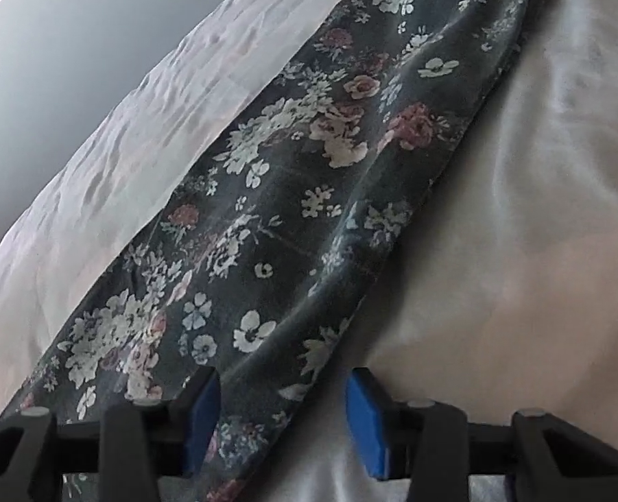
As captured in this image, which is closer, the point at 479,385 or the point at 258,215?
the point at 479,385

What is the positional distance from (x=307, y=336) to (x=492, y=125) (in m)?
0.108

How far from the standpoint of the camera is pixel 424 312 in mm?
156

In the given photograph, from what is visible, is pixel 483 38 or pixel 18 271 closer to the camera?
pixel 483 38

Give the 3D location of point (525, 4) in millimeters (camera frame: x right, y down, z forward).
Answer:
(104, -118, 211)

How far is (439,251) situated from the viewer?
16.8 cm

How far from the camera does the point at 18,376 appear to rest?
13.78 inches

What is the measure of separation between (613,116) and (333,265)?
0.373ft

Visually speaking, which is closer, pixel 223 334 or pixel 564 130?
pixel 564 130

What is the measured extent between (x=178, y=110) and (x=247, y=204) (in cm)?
33.7

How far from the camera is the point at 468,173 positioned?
0.181m

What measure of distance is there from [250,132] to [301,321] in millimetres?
147

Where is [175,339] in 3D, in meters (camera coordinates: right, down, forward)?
(-0.056, 0.037, 0.209)

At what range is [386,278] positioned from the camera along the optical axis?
0.581 ft

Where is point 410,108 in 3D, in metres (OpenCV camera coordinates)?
(0.042, -0.059, 0.205)

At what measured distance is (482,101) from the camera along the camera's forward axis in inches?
7.73

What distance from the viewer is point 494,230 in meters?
0.157

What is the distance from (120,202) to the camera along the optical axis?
44.8cm

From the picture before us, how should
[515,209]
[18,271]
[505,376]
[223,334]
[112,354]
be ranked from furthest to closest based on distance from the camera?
[18,271], [112,354], [223,334], [515,209], [505,376]

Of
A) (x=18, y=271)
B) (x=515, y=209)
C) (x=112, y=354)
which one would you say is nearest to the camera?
(x=515, y=209)

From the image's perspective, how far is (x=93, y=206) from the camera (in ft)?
1.691

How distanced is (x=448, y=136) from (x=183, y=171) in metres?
0.250

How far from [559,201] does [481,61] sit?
94 mm
